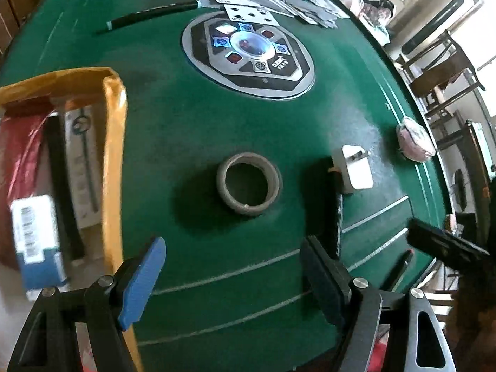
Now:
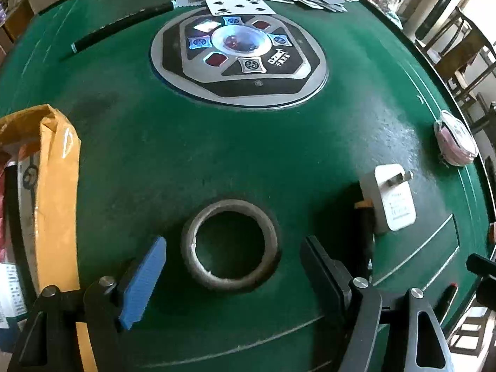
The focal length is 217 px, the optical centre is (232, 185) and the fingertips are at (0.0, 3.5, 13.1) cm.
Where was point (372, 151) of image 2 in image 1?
[342, 138]
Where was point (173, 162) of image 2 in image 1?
[204, 127]
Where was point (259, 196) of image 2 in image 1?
[266, 156]
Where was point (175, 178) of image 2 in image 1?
[206, 138]
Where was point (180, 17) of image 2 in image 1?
[203, 16]
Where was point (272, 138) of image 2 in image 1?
[273, 120]
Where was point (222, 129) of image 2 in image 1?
[239, 109]
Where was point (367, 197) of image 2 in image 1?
[336, 165]
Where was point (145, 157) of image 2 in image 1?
[182, 122]
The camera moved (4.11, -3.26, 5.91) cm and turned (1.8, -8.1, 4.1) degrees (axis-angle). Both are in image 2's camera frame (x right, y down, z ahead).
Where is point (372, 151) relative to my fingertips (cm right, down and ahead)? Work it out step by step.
In image 1: (342, 138)
Lens distortion: too large to triangulate
Depth by eye ≈ 17.0 cm
Right of the camera ≈ 13.0 cm
Down from the camera ≈ -3.2 cm
Offset = (right, down, depth) - fingertips = (13.0, -3.2, 17.0) - (0.0, 3.5, 13.1) = (13.0, -6.7, 3.9) cm
Between the fingers? no
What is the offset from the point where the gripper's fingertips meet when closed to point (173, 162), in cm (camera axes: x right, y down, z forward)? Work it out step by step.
In image 1: (204, 127)
Lens distortion: small
Corrected for the turn = (204, 127) rotated by (-1.8, 8.1, -4.1) degrees = (231, 136)
Parallax in x = 231 - 173 = 58 px
Pixels from centre = 231 - 232 = -1 px
Depth = (focal length * move right - pixels from centre * move ahead) / parallax = (217 * 4.11 - (-1) * 5.91) / 58 = (891.87 - (-5.91)) / 58 = 897.78 / 58 = 15.5 cm
Right of the camera = (x - centre x) * depth / focal length = (173 - 232) * 15.5 / 217 = -4.2 cm
Down from the camera = (y - centre y) * depth / focal length = (162 - 185) * 15.5 / 217 = -1.6 cm
Offset = (right, down, depth) - fingertips = (-4.2, -1.6, 15.5) - (0.0, 3.5, 13.1) = (-4.2, -5.1, 2.4) cm
Between the fingers? no
